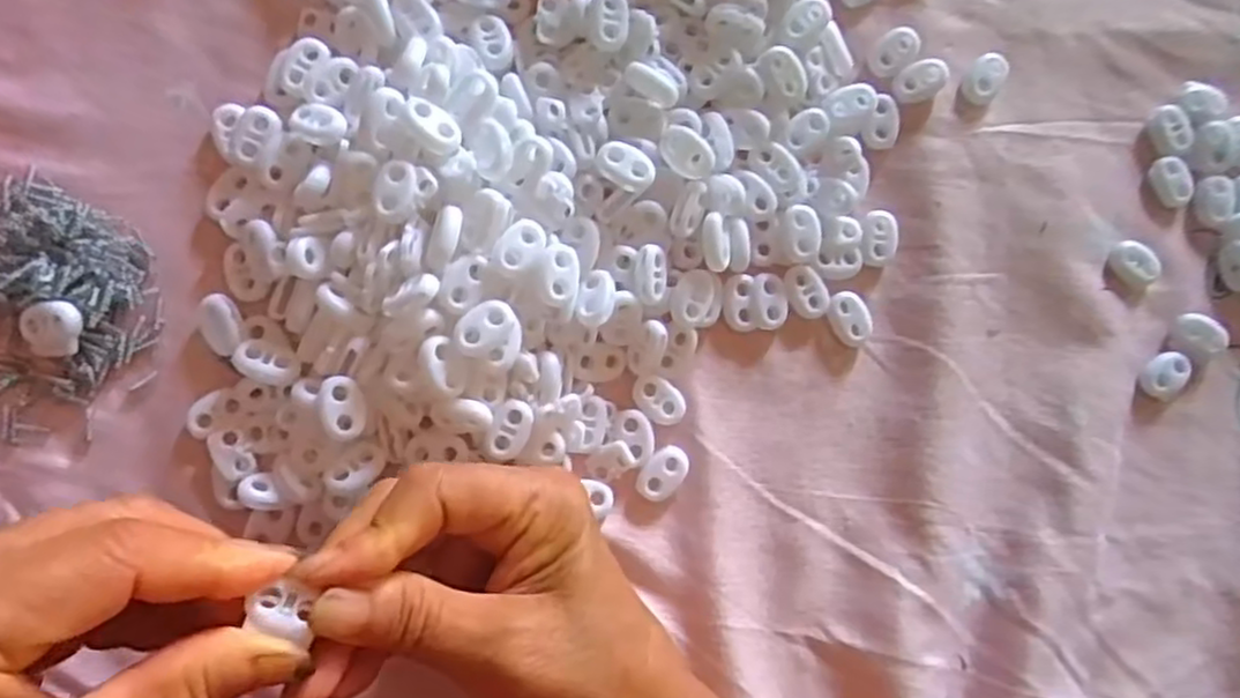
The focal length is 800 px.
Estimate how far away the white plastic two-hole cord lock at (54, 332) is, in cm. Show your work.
Edge pixels: (18, 325), (83, 325)
Real size ≈ 2.3 cm
Size in pixels = 83 - 18 = 65 px
Distance = focal length * real size / size in pixels = 800 * 2.3 / 65 = 28.3 cm
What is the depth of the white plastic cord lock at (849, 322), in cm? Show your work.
Edge pixels: (849, 291), (849, 347)
Real size ≈ 2.2 cm
Size in pixels = 347 - 291 = 56 px
Distance = focal length * real size / size in pixels = 800 * 2.2 / 56 = 31.4 cm
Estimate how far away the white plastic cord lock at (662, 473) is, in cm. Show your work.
Edge pixels: (682, 450), (643, 497)
Real size ≈ 2.4 cm
Size in pixels = sqrt((682 - 643)^2 + (497 - 450)^2) = 61 px
Distance = focal length * real size / size in pixels = 800 * 2.4 / 61 = 31.5 cm
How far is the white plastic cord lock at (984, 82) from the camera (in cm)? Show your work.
Edge pixels: (1002, 55), (967, 102)
Real size ≈ 2.4 cm
Size in pixels = sqrt((1002 - 967)^2 + (102 - 55)^2) = 59 px
Distance = focal length * real size / size in pixels = 800 * 2.4 / 59 = 32.5 cm
